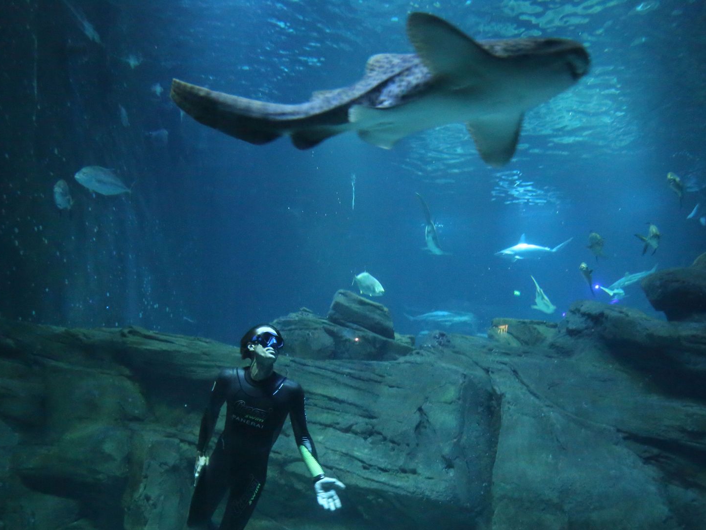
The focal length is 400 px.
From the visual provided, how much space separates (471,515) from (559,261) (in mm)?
76977

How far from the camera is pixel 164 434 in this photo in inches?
243

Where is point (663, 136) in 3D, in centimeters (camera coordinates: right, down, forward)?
(1534, -635, 1893)

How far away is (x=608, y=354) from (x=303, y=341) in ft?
19.4

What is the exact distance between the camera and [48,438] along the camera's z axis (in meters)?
6.13

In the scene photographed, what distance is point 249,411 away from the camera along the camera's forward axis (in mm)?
3504

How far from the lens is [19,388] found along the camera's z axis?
20.5ft

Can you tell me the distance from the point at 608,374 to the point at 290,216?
1010 inches

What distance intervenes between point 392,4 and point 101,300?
1354cm

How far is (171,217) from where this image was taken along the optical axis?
20.0 m

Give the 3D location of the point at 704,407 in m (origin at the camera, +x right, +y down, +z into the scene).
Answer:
(5.26, 2.13, 5.71)

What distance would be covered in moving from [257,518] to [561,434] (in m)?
4.52

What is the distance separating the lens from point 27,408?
20.4ft

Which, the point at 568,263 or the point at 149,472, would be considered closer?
the point at 149,472

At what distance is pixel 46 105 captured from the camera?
10110 mm

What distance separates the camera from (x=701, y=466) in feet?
17.8

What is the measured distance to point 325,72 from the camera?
54.2 feet

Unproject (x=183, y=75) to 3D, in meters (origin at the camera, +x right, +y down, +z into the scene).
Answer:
(-6.80, -7.60, 16.41)

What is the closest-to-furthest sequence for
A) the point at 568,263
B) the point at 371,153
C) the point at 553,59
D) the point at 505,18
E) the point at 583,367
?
1. the point at 553,59
2. the point at 583,367
3. the point at 505,18
4. the point at 371,153
5. the point at 568,263

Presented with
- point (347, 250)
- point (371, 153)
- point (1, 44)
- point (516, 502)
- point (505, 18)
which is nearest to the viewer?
point (516, 502)

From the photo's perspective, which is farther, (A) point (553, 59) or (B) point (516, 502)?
(B) point (516, 502)

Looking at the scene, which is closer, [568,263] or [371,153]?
[371,153]

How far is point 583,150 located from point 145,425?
24.7 m
